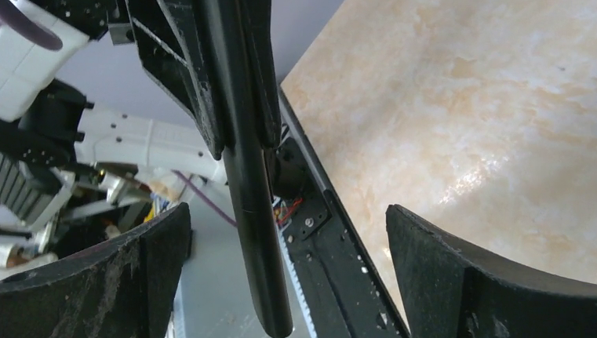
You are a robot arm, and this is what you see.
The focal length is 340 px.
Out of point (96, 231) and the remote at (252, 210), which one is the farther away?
Point (96, 231) is deeper.
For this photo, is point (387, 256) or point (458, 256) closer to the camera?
The closer one is point (458, 256).
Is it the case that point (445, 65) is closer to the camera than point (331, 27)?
yes
